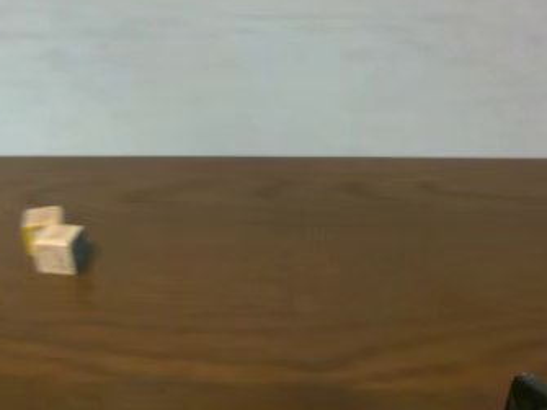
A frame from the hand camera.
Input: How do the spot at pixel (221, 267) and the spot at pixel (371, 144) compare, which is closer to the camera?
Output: The spot at pixel (221, 267)
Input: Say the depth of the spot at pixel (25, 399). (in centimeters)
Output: 29.7 centimeters
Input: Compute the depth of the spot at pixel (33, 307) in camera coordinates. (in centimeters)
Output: 37.1 centimeters
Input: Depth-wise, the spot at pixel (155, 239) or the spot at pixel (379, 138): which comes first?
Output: The spot at pixel (155, 239)
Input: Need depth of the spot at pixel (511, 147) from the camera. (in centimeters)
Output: 60.3 centimeters
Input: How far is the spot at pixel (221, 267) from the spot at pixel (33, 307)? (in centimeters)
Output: 14.6 centimeters
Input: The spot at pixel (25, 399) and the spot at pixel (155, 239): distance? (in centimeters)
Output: 18.7 centimeters
